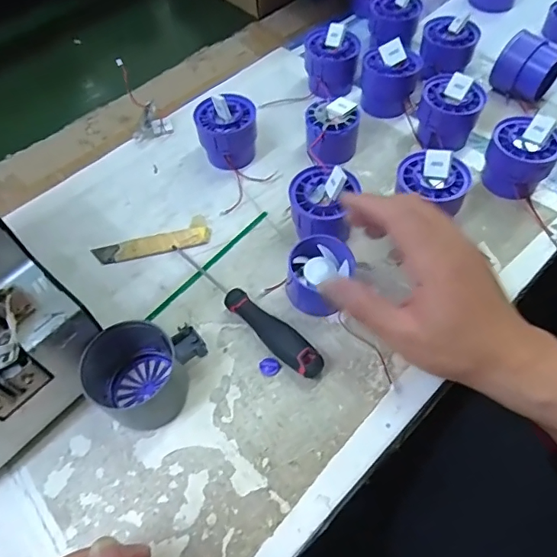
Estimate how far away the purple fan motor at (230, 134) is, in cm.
44.4
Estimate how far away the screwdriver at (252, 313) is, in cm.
36.4
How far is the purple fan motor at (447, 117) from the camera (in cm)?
44.2
